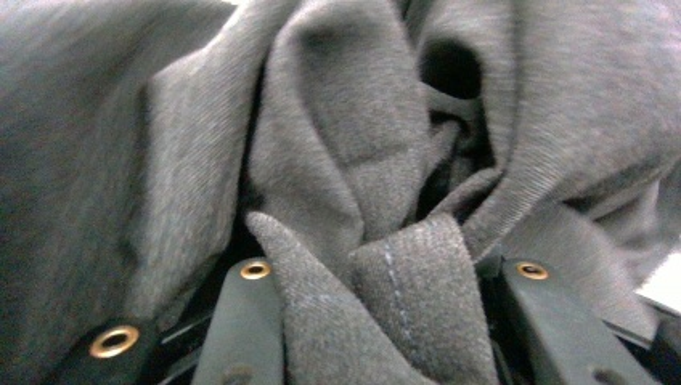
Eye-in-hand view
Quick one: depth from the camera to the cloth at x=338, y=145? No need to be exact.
9 centimetres

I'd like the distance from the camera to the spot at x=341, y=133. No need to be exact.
9 centimetres

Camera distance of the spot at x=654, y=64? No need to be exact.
8 centimetres

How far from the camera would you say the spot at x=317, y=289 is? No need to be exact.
7 centimetres

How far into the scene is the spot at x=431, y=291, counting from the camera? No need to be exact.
6 centimetres

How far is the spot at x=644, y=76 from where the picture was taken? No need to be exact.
8 centimetres

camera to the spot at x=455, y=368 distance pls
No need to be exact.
6 centimetres

